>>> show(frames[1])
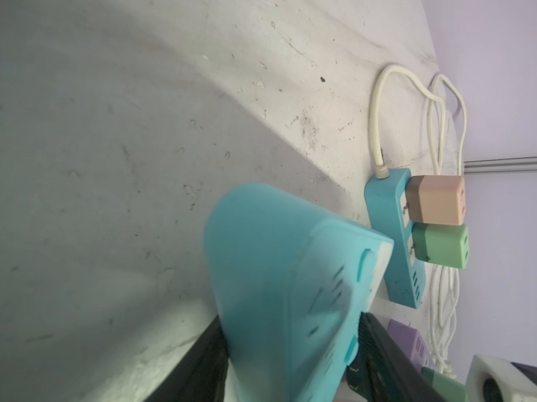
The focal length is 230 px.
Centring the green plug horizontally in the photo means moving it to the left.
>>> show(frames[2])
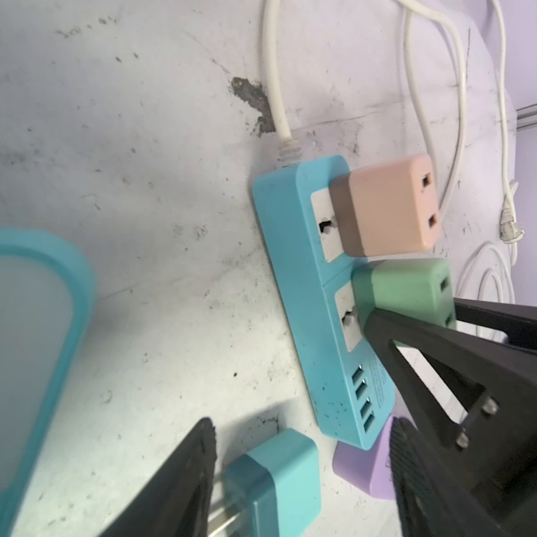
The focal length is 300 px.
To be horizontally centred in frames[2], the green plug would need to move left.
